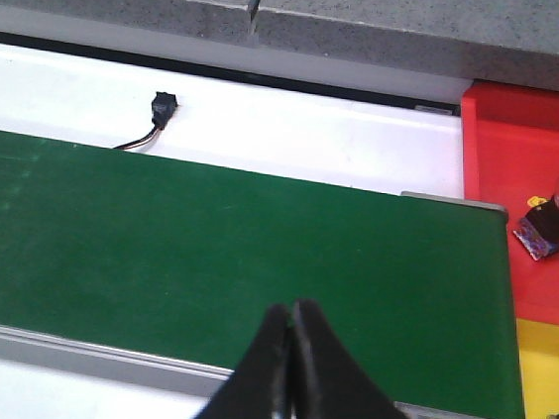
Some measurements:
Is the point at (378, 345) more remote from the camera than the point at (477, 57)? Yes or no?
No
How far does the point at (107, 75) lie from the point of view of this shot? In mm, please.
532 mm
I want to know how far the point at (378, 345) is from the point at (314, 324). In mm, please.
213 mm
Need to know the nearer one: the point at (370, 400) or the point at (470, 212).
The point at (370, 400)
Which is at less depth: the point at (314, 324) or the point at (542, 174)?
The point at (314, 324)
